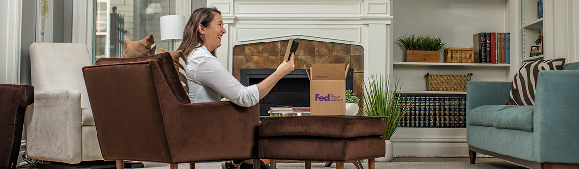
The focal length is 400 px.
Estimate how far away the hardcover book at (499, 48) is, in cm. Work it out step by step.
Opposite edges: (498, 32), (499, 63)
Physical span ≈ 29.0 cm
Span in pixels = √((499 − 498)² + (63 − 32)²) = 31 px
Depth = focal length × physical span / span in pixels = 400 × 29.0 / 31 = 374.2 cm
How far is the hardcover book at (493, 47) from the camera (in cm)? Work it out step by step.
Opposite edges: (493, 32), (493, 63)
Physical span ≈ 29.2 cm
Span in pixels = 63 − 32 = 31 px
Depth = focal length × physical span / span in pixels = 400 × 29.2 / 31 = 376.8 cm
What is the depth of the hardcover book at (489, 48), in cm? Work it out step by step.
Opposite edges: (490, 32), (490, 63)
Physical span ≈ 28.4 cm
Span in pixels = 63 − 32 = 31 px
Depth = focal length × physical span / span in pixels = 400 × 28.4 / 31 = 366.5 cm
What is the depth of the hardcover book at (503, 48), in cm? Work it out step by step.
Opposite edges: (502, 32), (502, 63)
Physical span ≈ 28.7 cm
Span in pixels = 63 − 32 = 31 px
Depth = focal length × physical span / span in pixels = 400 × 28.7 / 31 = 370.3 cm
